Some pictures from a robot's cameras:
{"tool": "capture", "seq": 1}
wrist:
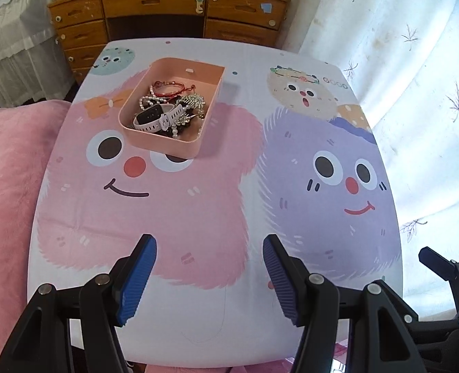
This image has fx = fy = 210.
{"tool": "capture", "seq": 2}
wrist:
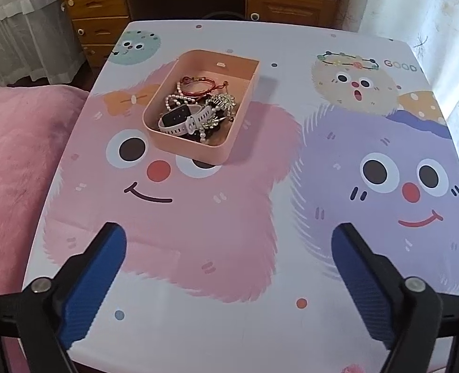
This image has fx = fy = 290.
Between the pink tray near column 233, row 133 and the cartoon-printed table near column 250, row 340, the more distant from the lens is the pink tray.
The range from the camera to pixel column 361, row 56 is 20.0 inches.
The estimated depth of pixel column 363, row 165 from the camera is 15.7 inches.
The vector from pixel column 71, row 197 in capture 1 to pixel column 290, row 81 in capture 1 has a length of 19.1 inches.
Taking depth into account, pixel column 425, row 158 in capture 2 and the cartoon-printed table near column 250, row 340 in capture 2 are 15.1 inches apart.
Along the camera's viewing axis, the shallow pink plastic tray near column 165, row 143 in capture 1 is 11.0 inches out.
